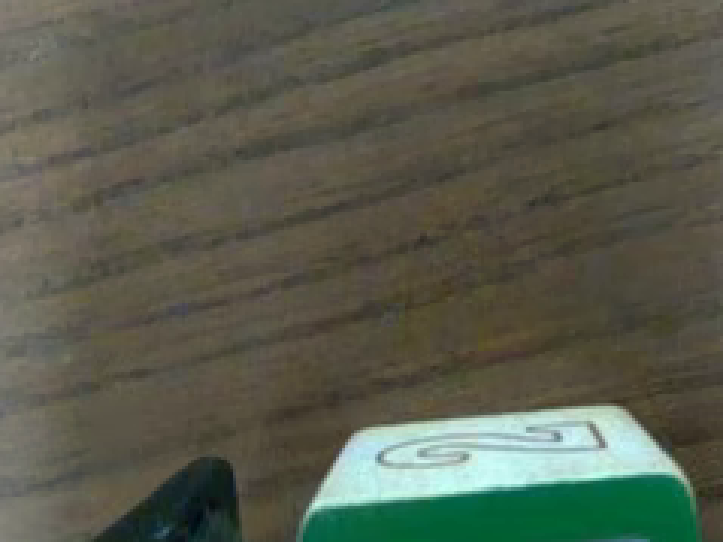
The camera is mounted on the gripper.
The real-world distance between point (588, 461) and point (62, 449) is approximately 5.8 cm.
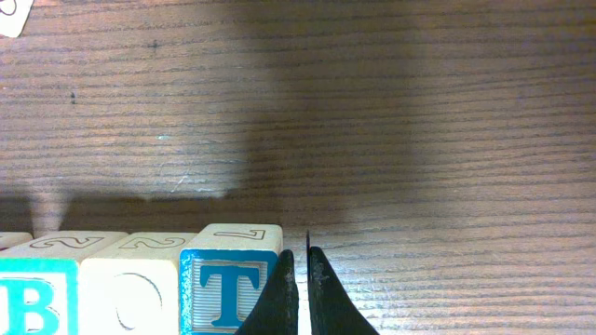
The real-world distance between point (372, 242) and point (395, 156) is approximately 3.5 cm.
